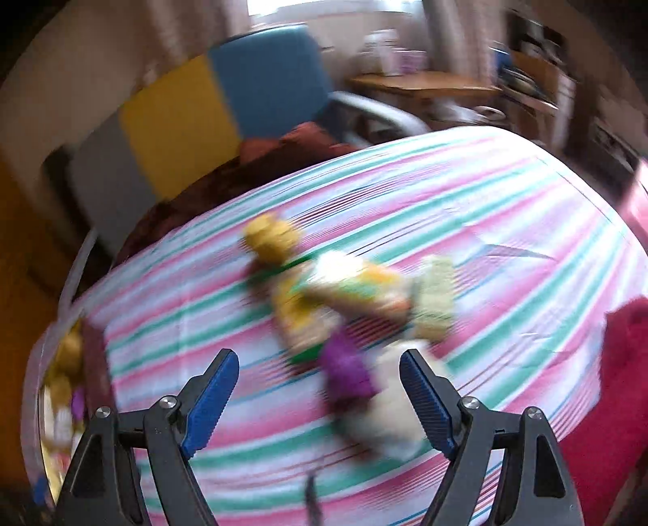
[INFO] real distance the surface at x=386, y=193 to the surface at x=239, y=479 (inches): 14.7
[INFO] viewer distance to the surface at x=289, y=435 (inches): 6.9
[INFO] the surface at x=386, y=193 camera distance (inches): 12.7
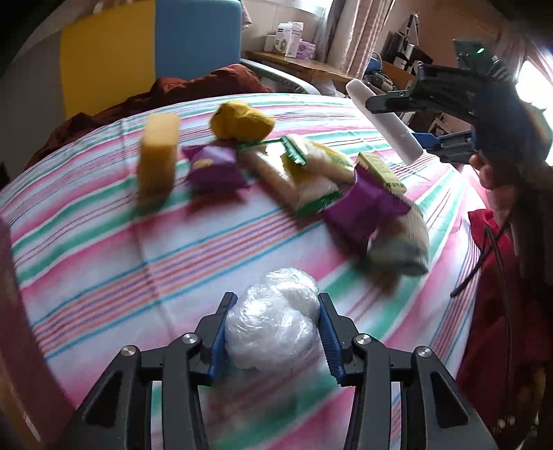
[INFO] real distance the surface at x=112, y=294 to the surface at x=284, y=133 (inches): 11.0
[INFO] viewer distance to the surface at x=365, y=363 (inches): 2.4
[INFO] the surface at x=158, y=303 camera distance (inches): 4.6
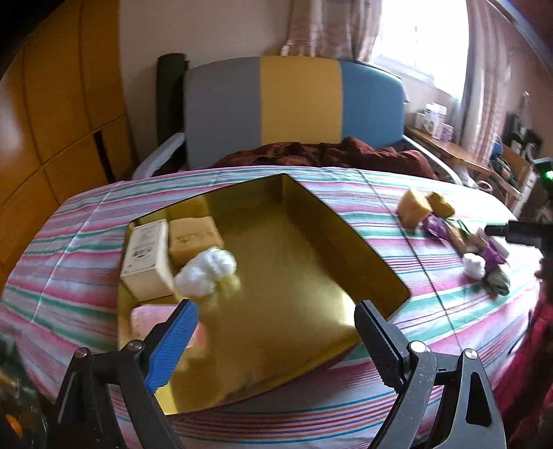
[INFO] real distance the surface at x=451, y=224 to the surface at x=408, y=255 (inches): 6.9
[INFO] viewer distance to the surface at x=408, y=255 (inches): 11.1
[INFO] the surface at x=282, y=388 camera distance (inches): 6.4
